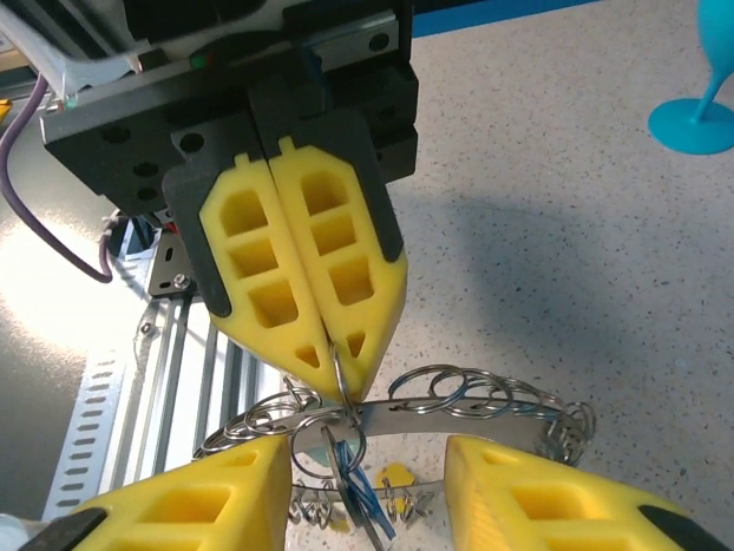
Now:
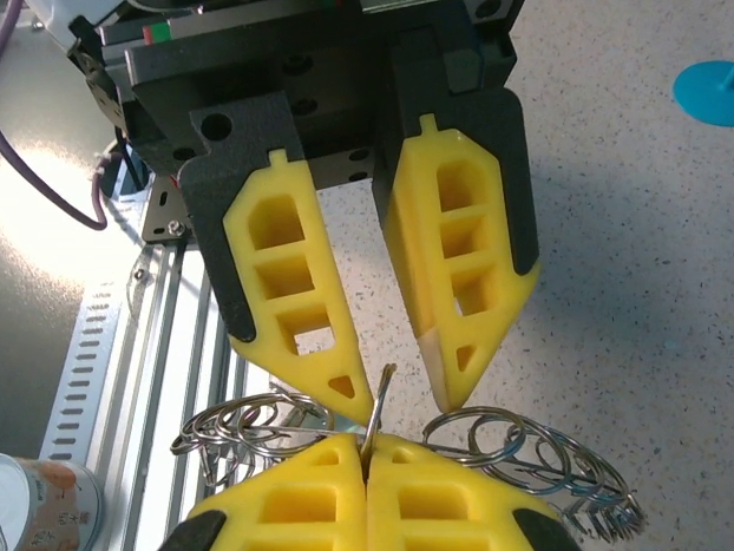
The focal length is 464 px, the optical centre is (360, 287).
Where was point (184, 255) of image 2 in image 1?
[190, 307]
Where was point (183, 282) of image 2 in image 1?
[189, 333]
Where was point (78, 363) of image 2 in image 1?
[84, 421]
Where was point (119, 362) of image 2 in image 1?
[126, 417]
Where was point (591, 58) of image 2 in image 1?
[568, 103]
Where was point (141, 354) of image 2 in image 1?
[147, 407]
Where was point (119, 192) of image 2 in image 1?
[126, 252]
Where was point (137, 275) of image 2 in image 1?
[144, 329]
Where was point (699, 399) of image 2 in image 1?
[718, 415]
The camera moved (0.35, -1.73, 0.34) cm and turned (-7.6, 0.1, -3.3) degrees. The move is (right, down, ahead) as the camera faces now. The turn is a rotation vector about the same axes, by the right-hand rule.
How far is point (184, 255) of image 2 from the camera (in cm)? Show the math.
In image 1: (190, 307)
Lens distortion: small
With the camera's turn undone = (190, 307) rotated by (7.6, -0.1, 3.3) degrees = (189, 235)
Shift in y = 235 - 255 = -20 px
Pixels from centre = 235 - 287 = -52 px
Depth = (focal length * move down - pixels from centre * move ahead) / shift = (464 * (-1.73) - (-52) * 0.34) / (-20) = (-802.72 - (-17.68)) / (-20) = -785.04 / (-20) = 39.3 cm
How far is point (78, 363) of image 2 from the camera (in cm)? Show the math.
In image 1: (84, 421)
Lens distortion: small
With the camera's turn undone = (84, 421) rotated by (7.6, -0.1, 3.3) degrees = (85, 341)
Shift in y = 341 - 363 = -22 px
Pixels from centre = 341 - 287 = 54 px
Depth = (focal length * move down - pixels from centre * move ahead) / shift = (464 * (-1.73) - 54 * 0.34) / (-22) = (-802.72 - 18.36) / (-22) = -821.08 / (-22) = 37.3 cm
